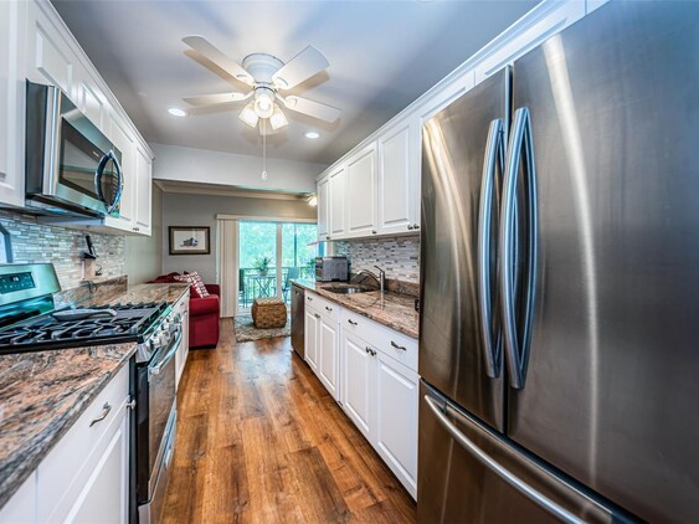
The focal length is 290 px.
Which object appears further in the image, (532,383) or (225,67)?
(225,67)

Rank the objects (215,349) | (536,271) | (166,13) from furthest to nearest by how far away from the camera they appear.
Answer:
(215,349) > (166,13) > (536,271)

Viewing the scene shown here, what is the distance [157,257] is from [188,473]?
4071mm

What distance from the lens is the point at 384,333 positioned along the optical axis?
1.58 m

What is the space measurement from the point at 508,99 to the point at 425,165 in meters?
0.40

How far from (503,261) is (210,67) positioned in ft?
7.00

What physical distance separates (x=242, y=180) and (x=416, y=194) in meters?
2.49

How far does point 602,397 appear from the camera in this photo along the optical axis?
629 millimetres

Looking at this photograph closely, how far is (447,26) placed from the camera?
1.56m

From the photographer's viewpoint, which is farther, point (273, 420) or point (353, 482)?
point (273, 420)

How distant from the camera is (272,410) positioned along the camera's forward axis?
226cm

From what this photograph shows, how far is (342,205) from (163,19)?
1.90 m

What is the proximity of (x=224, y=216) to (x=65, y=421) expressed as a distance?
5212mm

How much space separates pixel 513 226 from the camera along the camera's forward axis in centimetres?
77

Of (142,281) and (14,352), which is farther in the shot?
(142,281)

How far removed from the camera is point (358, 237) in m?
2.81

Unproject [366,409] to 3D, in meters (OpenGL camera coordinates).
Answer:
(0.10, -0.90, -1.78)

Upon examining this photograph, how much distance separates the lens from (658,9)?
568 millimetres

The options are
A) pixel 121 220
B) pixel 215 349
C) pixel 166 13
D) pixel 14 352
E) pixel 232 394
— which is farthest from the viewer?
pixel 215 349

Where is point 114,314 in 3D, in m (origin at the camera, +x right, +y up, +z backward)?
(-1.19, -0.27, -1.46)

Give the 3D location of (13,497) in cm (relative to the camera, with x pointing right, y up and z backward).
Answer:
(-58, -40, -49)

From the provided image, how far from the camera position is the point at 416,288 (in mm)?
2417

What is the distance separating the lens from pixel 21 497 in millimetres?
515
